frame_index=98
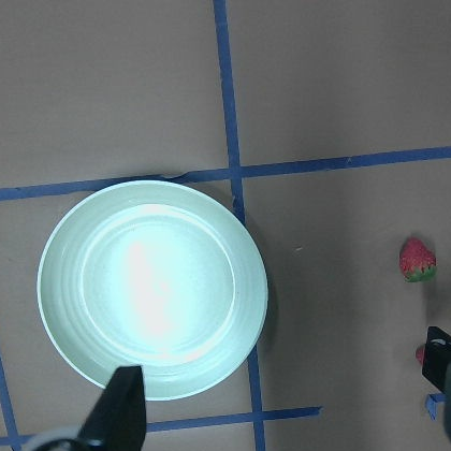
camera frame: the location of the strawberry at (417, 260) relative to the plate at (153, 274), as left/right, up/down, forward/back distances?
right by 23.4 cm, up by 1.3 cm, back by 1.1 cm

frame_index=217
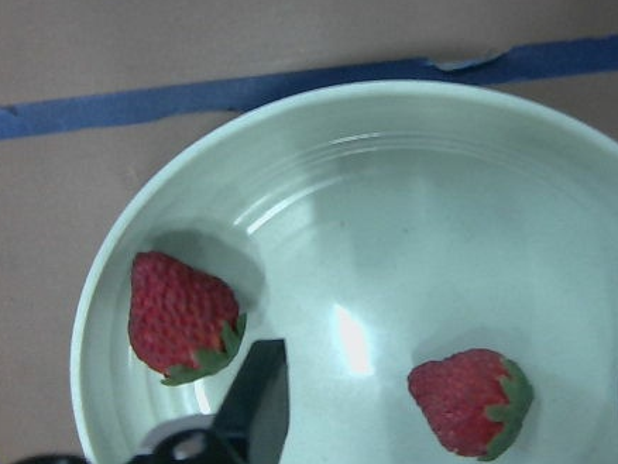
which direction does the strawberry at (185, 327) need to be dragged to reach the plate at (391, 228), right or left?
right

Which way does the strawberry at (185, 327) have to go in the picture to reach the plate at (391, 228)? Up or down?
up

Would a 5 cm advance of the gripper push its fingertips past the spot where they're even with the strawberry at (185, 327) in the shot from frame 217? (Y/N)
Y

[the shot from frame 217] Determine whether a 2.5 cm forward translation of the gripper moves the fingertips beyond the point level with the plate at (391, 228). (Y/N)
N

